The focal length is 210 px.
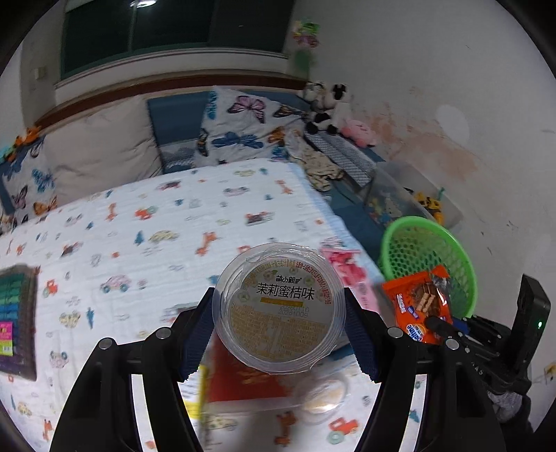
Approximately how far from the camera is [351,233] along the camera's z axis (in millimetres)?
851

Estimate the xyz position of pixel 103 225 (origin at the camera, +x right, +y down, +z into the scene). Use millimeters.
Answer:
(-327, -20, 305)

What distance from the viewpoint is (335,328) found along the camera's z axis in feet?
0.312

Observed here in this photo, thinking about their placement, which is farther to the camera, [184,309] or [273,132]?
[273,132]

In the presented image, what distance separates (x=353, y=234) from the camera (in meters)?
0.846

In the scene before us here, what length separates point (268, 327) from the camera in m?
0.099

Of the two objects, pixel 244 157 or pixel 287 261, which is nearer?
pixel 287 261

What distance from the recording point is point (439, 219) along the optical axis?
2.417ft

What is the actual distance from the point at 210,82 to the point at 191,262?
51.41 inches

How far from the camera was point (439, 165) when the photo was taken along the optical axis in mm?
769

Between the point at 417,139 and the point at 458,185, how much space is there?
1.033ft

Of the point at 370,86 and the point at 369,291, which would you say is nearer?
the point at 369,291

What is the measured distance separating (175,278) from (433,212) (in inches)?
38.69

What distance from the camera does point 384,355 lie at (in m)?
0.063

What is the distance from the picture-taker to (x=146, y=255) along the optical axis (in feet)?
0.949

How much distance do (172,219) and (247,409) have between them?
32.0 centimetres

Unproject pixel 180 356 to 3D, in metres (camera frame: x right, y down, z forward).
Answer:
(-0.034, 0.042, 0.061)
